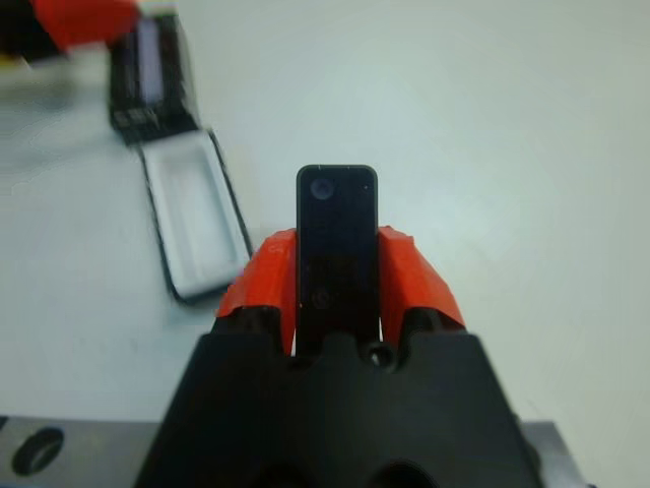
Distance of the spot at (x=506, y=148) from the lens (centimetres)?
around 23.5 centimetres
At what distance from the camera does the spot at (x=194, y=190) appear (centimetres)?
around 19.7 centimetres
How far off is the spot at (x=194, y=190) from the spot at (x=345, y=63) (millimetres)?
around 169 millimetres
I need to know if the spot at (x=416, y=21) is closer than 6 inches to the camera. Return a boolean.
false
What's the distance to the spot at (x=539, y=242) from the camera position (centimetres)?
around 20.7 centimetres
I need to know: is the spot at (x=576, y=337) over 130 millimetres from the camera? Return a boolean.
true
